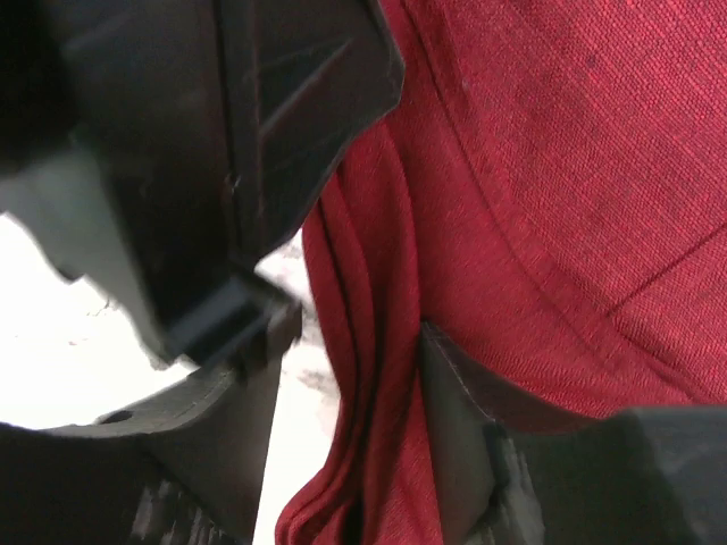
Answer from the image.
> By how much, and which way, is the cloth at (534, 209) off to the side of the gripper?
5.8 cm right
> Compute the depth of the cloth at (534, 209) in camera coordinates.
13.8 cm
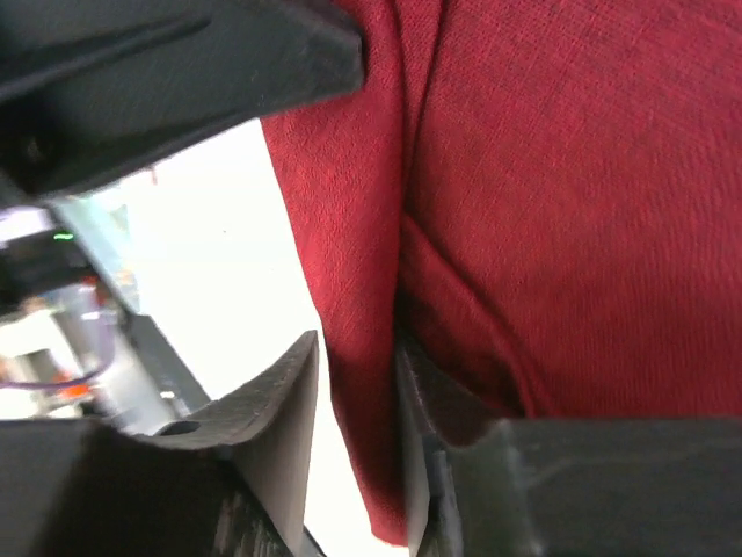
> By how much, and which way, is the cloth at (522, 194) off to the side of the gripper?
4.0 cm right
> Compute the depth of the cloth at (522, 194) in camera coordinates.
10.4 cm
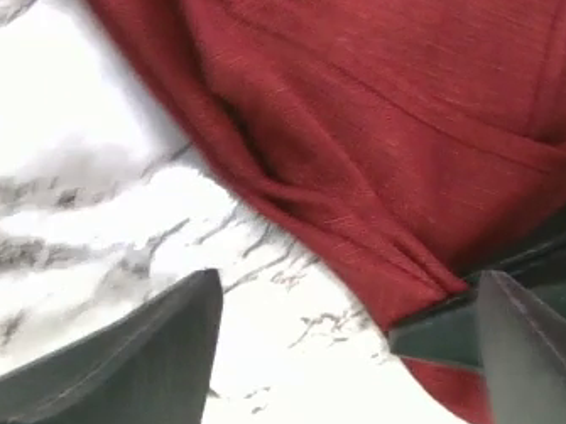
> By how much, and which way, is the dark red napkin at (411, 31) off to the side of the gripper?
1.8 cm right
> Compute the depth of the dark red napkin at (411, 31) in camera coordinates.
21.6 cm
